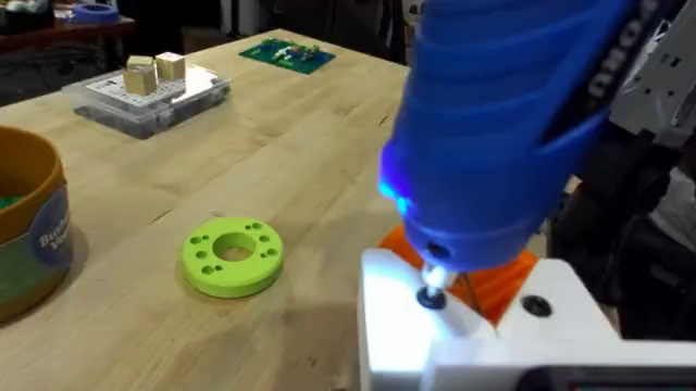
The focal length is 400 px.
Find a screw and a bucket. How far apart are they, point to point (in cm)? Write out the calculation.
Screw: at (432, 301), depth ≈ 10.3 cm
Bucket: at (23, 241), depth ≈ 26.5 cm
Difference in the image plane ≈ 23.8 cm
Depth difference = 26.5 − 10.3 = 16.2 cm
Straight-line distance = √(difference in the image plane² + depth difference²) = √(23.8² + 16.2²) = 28.8 cm
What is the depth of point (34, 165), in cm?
32.9
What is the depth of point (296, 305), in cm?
33.6
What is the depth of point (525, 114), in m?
0.09
